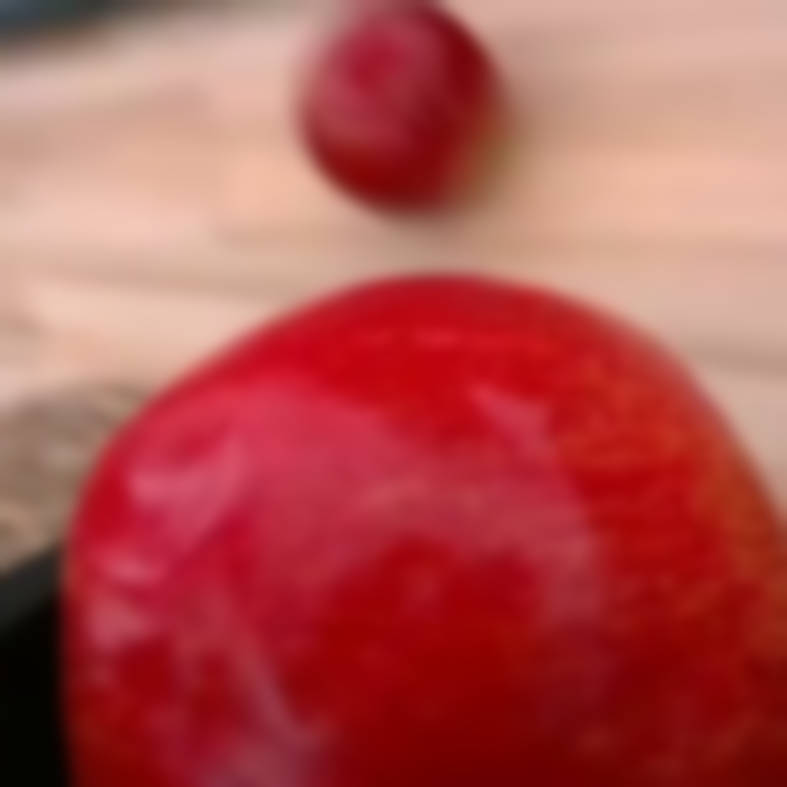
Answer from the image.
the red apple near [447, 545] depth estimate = 60 mm
